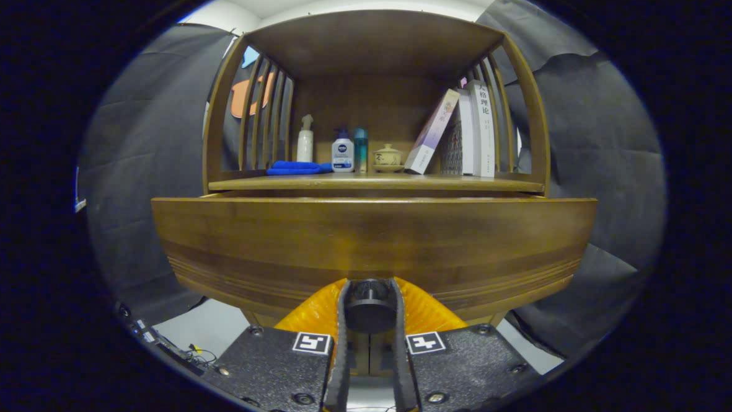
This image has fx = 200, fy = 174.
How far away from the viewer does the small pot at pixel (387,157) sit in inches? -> 18.9 inches
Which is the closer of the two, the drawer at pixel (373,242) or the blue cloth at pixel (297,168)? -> the drawer
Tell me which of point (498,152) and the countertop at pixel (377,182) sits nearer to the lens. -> the countertop at pixel (377,182)
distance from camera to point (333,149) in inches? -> 20.4 inches
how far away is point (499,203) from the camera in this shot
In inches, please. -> 5.6 inches
